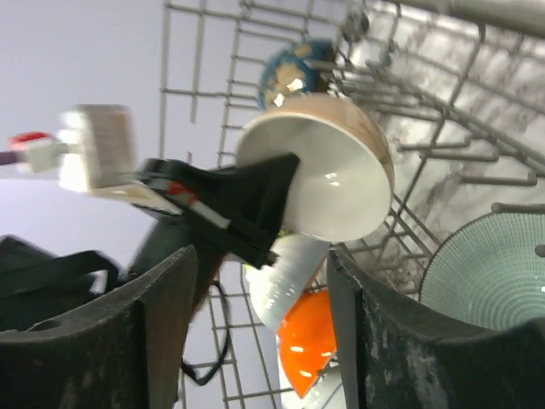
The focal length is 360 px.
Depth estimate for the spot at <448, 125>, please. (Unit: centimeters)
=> 32.9
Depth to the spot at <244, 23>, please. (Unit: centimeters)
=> 43.8
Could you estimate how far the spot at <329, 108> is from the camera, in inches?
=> 8.6
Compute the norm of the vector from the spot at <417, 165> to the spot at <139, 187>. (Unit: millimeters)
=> 274
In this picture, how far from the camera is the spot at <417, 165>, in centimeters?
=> 36.3
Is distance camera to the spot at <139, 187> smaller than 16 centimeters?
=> no
